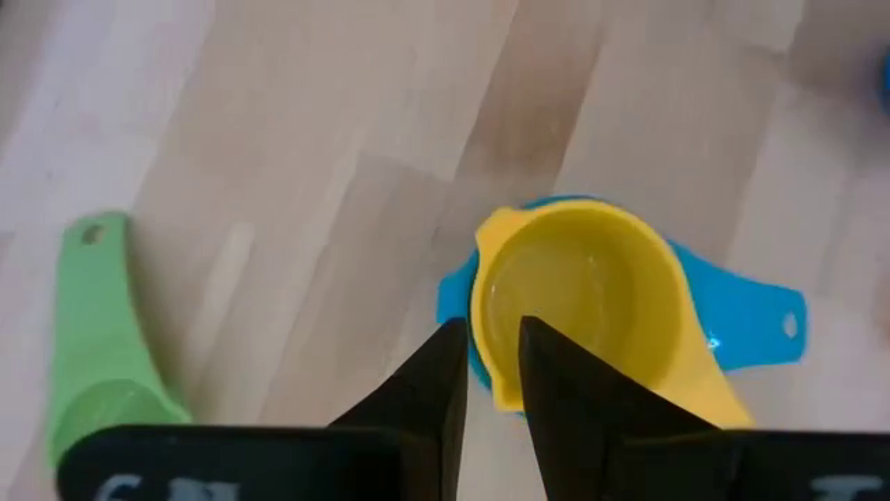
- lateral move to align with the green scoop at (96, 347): Left by 6.3 in.
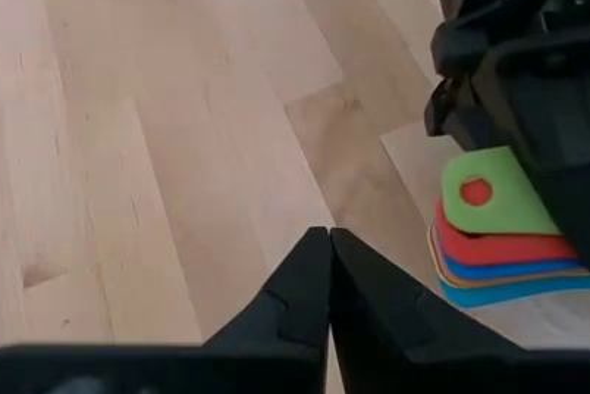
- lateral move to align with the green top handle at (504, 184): Right by 2.4 in.
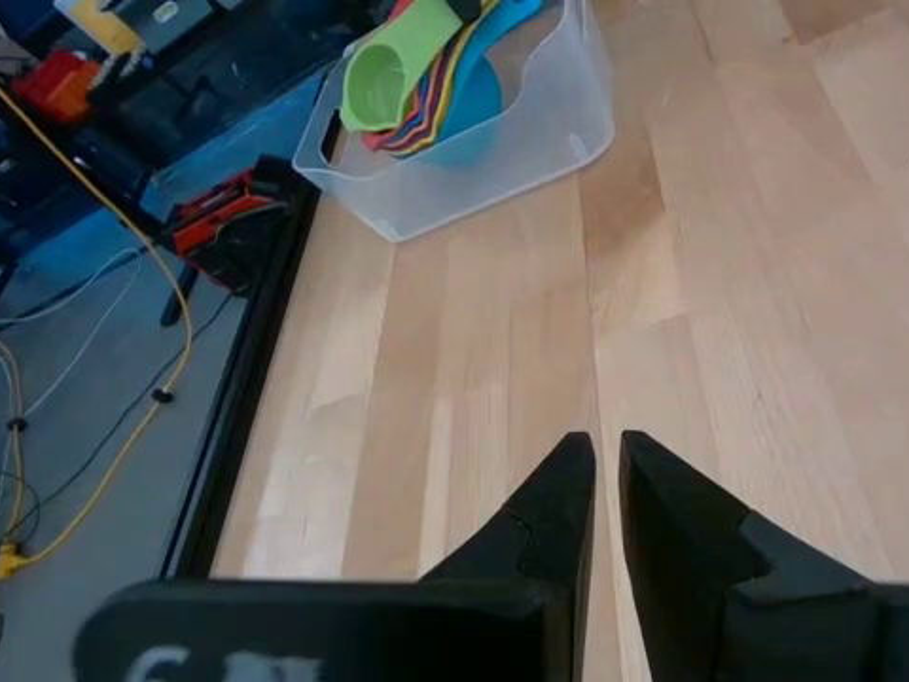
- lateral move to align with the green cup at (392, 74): Left by 3.8 in.
